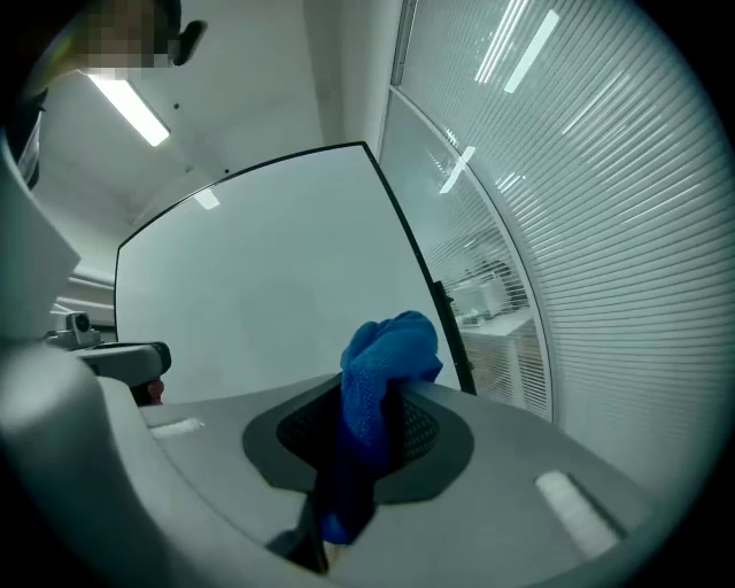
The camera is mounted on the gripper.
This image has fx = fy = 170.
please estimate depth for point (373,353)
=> 8.5cm
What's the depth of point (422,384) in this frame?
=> 8.1cm
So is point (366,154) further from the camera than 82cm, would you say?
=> No
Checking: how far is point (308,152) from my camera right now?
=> 48.3cm
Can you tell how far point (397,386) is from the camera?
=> 8.2cm
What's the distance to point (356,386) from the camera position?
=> 7.9cm
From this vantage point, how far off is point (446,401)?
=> 6.2cm
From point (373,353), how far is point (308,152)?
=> 67.1cm
